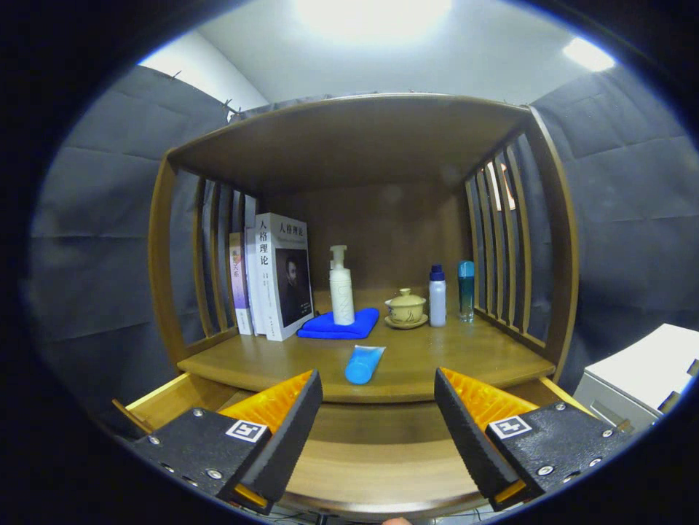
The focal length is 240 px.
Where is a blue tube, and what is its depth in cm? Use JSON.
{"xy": [362, 364], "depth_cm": 25.0}
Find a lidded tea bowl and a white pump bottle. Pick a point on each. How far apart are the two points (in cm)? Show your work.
Lidded tea bowl: pixel (405, 308), depth ≈ 43.7 cm
White pump bottle: pixel (340, 287), depth ≈ 46.5 cm
Gap across the image ≈ 13.2 cm
Depth gap = 46.5 - 43.7 = 2.8 cm
Straight-line distance = √(gap across the image² + depth gap²) = √(13.2² + 2.8²) = 13.5 cm
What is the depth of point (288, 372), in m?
0.28
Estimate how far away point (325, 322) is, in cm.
44.2
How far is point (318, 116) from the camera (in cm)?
23.5
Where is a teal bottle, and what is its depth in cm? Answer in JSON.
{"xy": [467, 289], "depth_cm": 46.2}
